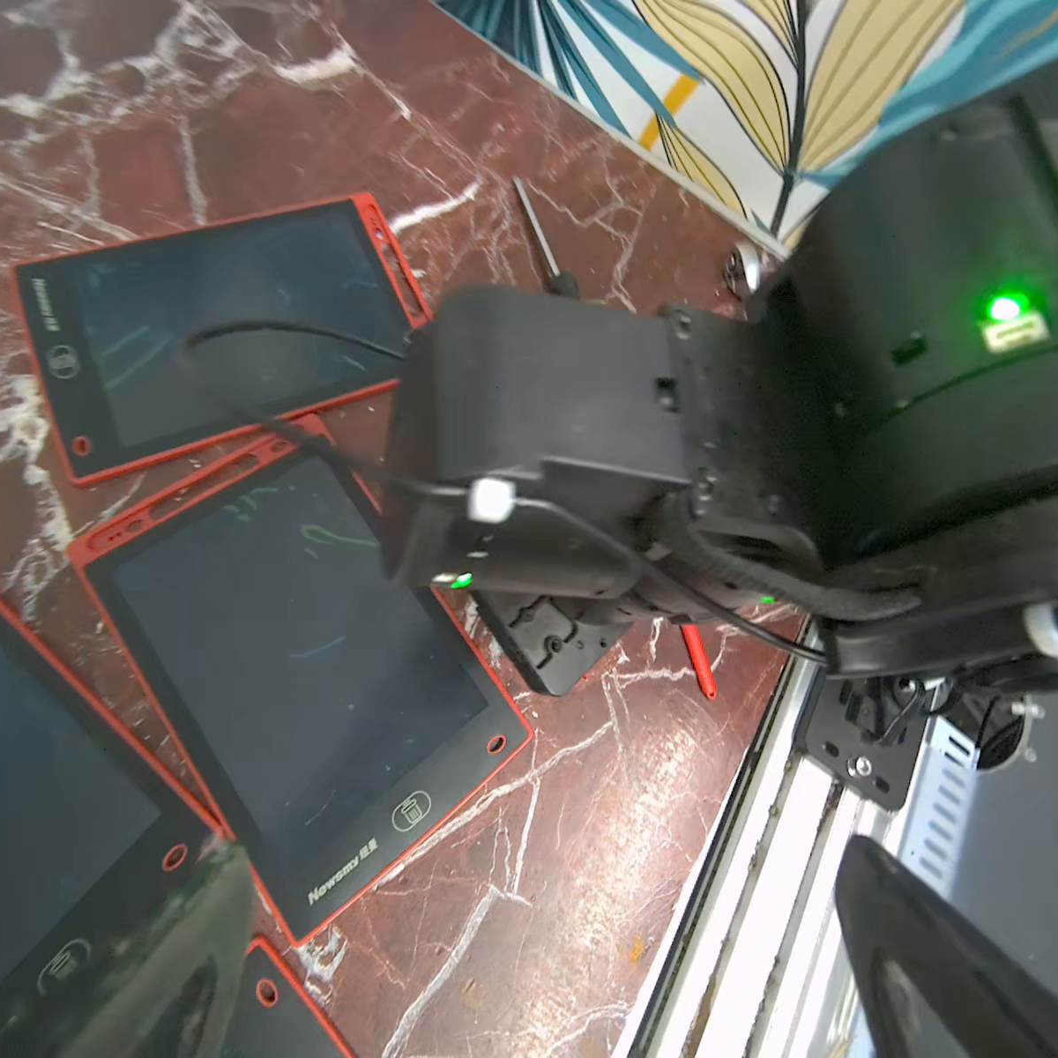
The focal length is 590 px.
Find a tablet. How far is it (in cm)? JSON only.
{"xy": [341, 714], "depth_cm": 31.1}
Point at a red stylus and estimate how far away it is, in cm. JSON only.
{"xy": [694, 651], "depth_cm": 36.3}
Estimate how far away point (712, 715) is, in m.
0.356
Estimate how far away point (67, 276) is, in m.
0.357
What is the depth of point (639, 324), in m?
0.128
